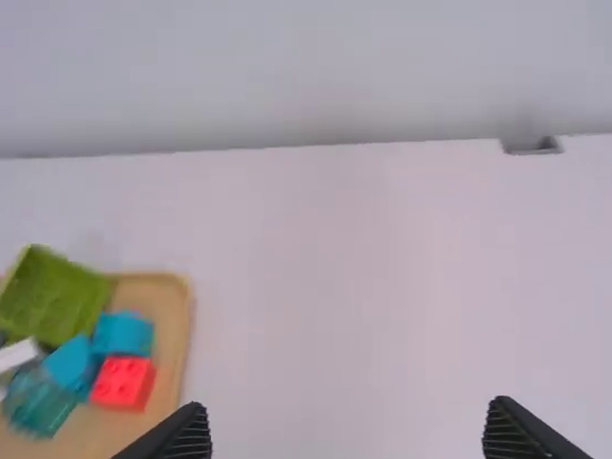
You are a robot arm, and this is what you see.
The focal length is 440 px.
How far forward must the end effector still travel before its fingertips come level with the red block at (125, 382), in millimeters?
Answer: 159
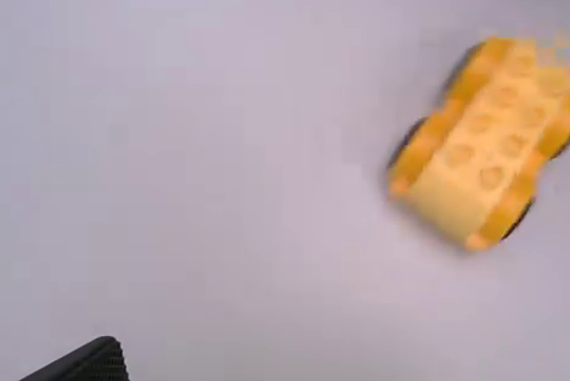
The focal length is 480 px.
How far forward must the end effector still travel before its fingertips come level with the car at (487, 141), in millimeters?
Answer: 107
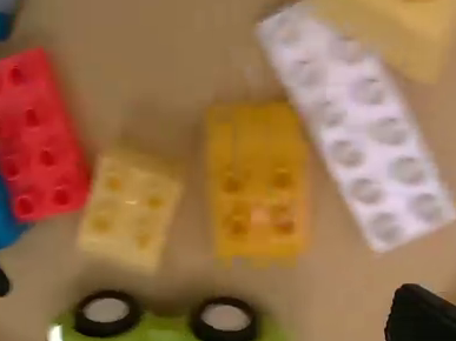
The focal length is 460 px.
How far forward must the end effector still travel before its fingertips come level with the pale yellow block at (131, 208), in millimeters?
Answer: 70
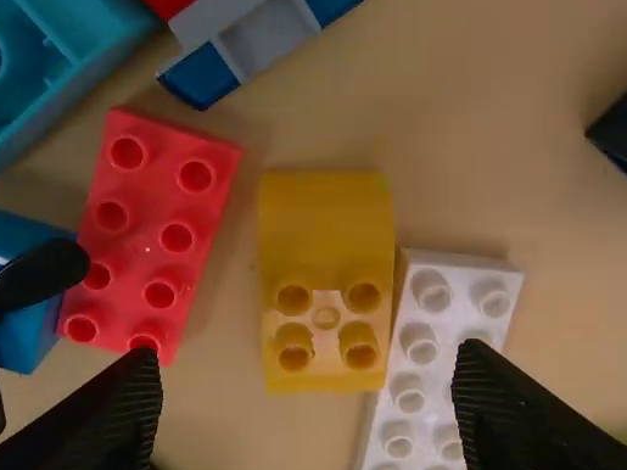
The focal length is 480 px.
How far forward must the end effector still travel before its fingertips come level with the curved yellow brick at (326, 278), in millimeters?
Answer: 23
